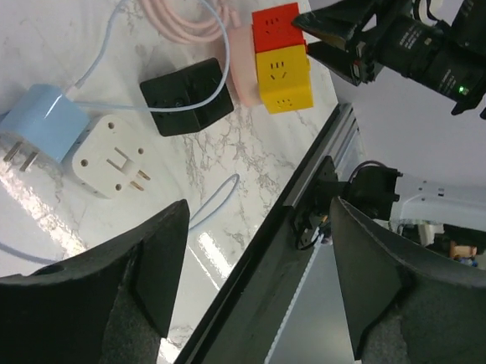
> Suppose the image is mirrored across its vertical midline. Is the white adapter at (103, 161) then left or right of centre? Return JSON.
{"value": "right"}
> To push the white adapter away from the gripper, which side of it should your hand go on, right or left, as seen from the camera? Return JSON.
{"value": "right"}
